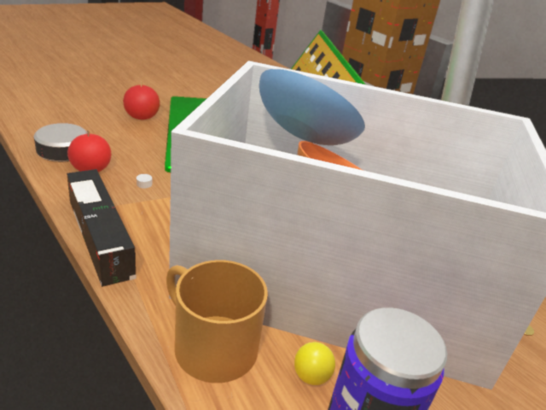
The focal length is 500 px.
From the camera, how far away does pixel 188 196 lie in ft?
1.683

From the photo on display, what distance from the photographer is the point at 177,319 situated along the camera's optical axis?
49.2 cm

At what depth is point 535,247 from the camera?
44.6 centimetres

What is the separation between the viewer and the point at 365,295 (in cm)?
52.1

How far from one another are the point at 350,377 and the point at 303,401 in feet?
0.421

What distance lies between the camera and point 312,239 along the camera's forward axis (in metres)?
0.502

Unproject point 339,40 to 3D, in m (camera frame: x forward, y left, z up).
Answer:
(2.515, -0.339, 0.832)

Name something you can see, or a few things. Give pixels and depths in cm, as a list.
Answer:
- mug (218,301): 56.4 cm
- ball (315,363): 49.6 cm
- jar (390,364): 36.7 cm
- box (101,228): 61.2 cm

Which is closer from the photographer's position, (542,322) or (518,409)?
(518,409)

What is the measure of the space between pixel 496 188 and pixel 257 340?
393 millimetres

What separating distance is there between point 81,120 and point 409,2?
1120 millimetres

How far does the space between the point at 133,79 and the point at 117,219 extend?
0.654 metres

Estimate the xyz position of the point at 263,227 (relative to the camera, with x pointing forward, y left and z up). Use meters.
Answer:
(0.510, 0.010, -0.023)

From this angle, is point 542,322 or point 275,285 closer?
point 275,285

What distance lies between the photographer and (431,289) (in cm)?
49.7

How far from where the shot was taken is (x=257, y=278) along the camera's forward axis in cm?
52.2

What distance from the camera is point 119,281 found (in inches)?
23.92

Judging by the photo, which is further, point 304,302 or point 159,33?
point 159,33
